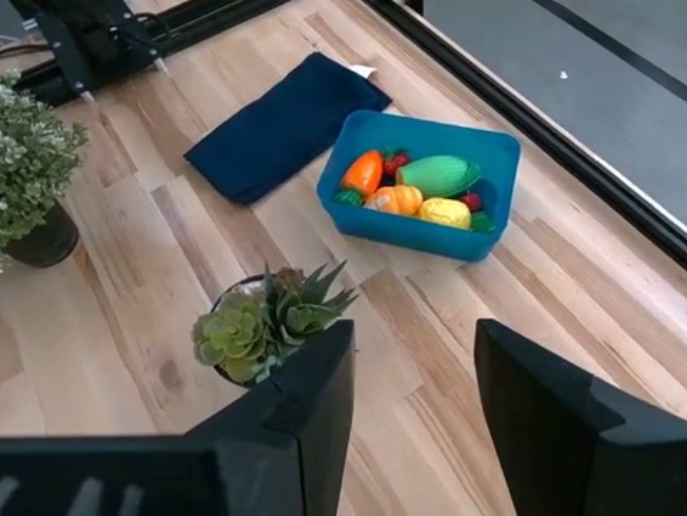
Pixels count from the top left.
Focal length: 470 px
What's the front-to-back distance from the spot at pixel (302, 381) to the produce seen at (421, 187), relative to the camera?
~40.5cm
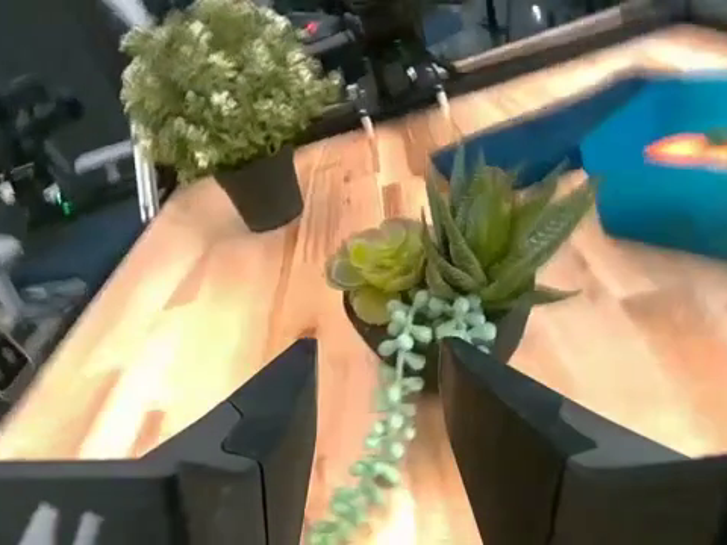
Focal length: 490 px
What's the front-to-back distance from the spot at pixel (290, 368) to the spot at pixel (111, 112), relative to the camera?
~256.2cm
